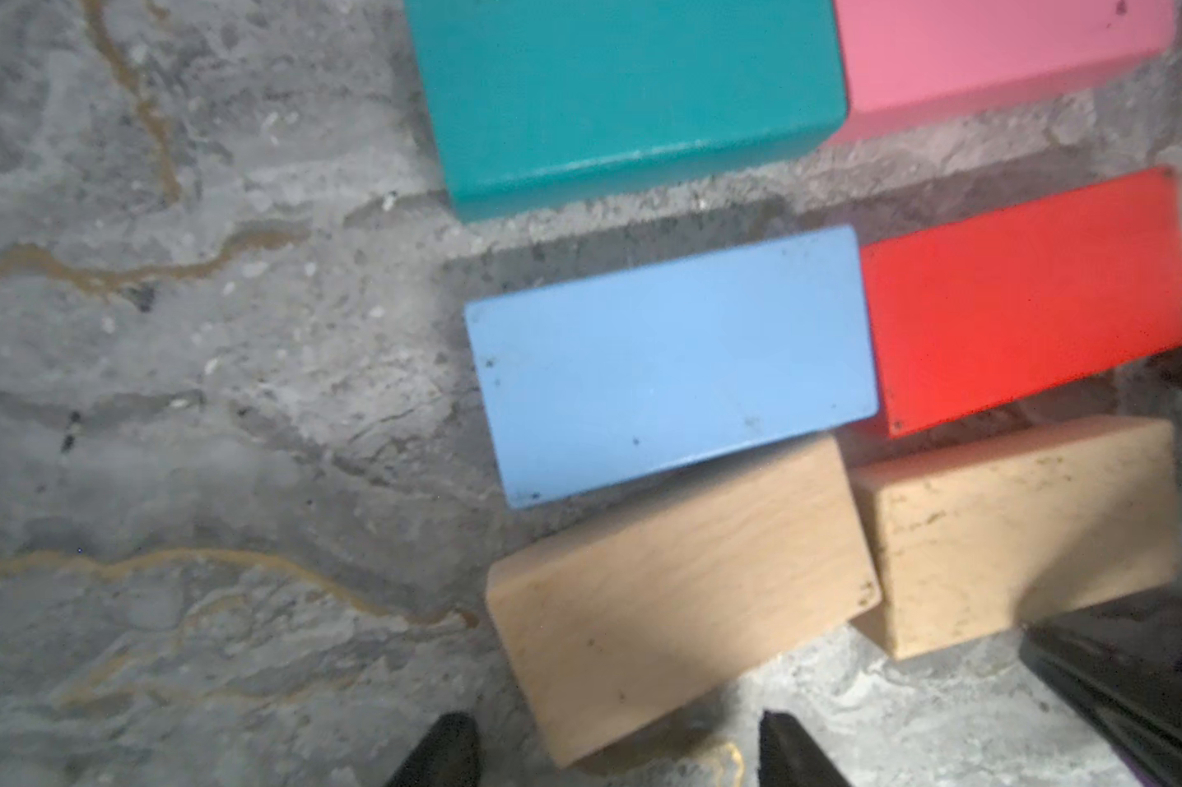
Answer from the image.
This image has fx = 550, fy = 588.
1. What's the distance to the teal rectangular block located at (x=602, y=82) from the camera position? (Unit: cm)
8 centimeters.
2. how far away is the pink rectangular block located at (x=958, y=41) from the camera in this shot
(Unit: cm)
8 centimeters.
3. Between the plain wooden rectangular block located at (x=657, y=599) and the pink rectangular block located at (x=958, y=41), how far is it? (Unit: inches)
4 inches.
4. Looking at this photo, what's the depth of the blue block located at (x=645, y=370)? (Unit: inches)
3 inches.
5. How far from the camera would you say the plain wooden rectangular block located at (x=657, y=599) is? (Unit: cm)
9 centimeters.
